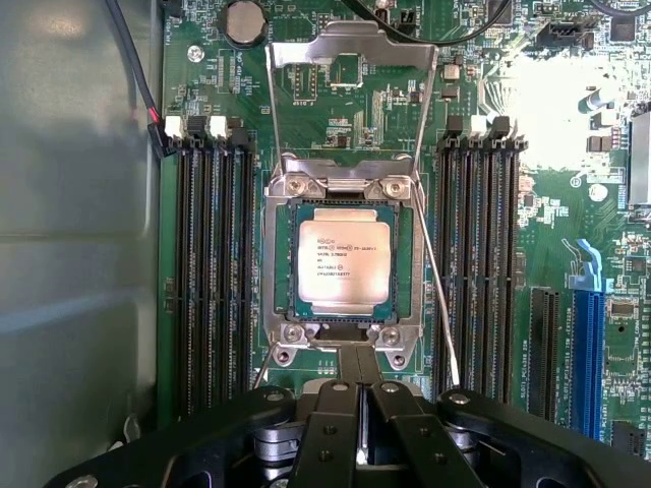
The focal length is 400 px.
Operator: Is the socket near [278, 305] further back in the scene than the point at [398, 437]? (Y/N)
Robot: Y.
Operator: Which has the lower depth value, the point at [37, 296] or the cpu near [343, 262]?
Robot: The point at [37, 296].
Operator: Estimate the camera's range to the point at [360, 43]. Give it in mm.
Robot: About 142 millimetres.
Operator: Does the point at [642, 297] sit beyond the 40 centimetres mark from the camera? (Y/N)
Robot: N.
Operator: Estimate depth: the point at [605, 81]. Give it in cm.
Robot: About 19.1 centimetres.
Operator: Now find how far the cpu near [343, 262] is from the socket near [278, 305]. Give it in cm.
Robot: About 3.9 centimetres.
